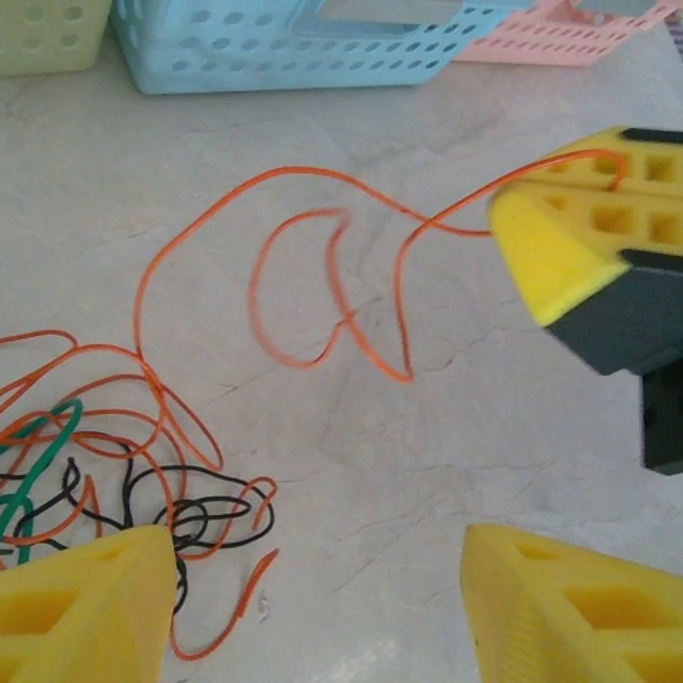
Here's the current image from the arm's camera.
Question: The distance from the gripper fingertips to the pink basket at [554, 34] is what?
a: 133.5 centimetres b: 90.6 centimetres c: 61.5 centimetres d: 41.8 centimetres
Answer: d

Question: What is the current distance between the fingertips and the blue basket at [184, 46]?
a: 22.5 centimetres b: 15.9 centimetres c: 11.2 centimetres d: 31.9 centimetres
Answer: a

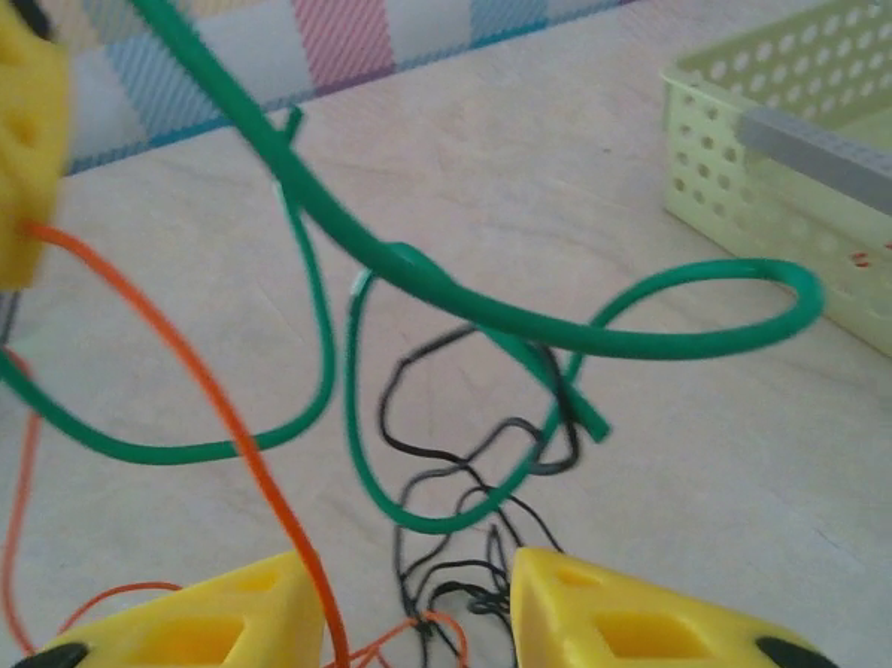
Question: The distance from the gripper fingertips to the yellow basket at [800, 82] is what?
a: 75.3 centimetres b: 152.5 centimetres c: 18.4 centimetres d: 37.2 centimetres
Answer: d

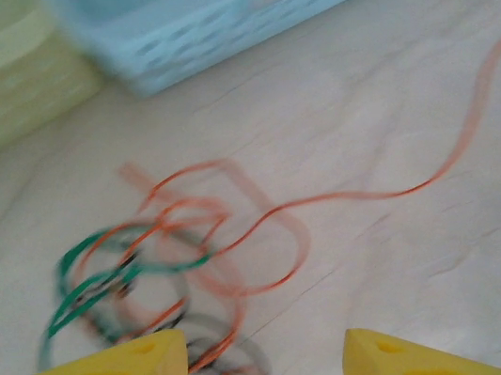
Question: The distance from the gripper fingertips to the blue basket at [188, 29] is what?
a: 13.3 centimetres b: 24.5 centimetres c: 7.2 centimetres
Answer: a

